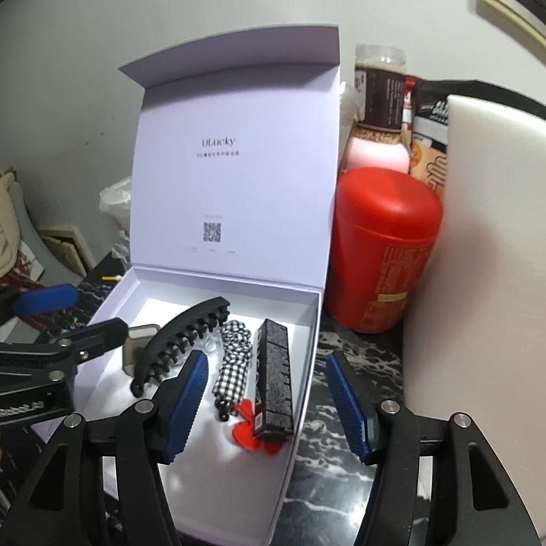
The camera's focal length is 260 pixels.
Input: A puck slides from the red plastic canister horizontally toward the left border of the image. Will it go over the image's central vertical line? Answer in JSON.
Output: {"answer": "yes"}
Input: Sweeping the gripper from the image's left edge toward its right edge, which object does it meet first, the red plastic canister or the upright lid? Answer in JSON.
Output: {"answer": "the upright lid"}
